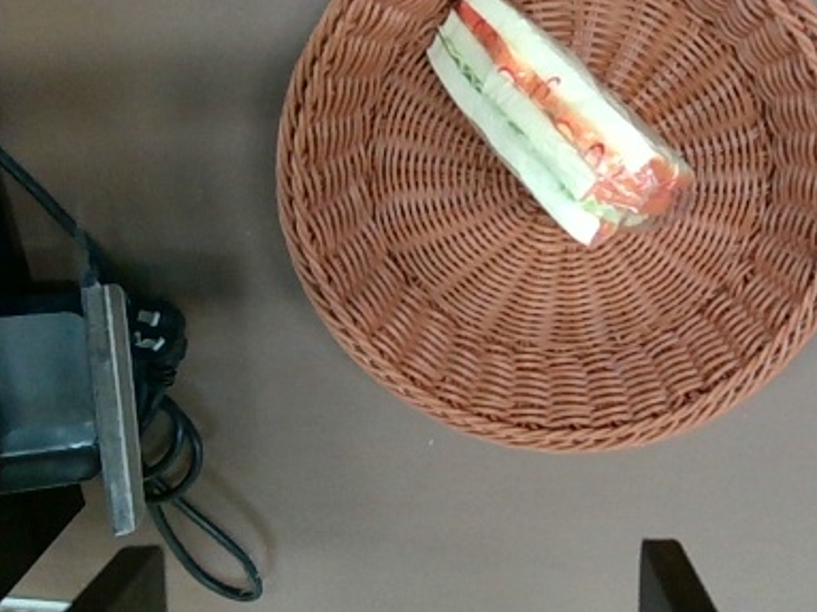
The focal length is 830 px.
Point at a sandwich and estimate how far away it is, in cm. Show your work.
Location: (557, 116)
Endpoints: (504, 159), (587, 73)
Span in the image = √((587 − 504)² + (159 − 73)²) = 120 px
Actual span ≈ 5.2 cm
Depth = focal length × actual span / span in the image = 830 × 5.2 / 120 = 36.0 cm
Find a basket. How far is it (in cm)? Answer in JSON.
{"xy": [476, 367], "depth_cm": 48.0}
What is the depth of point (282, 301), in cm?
50.5
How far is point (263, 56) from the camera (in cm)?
45.7
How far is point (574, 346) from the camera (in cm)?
48.8
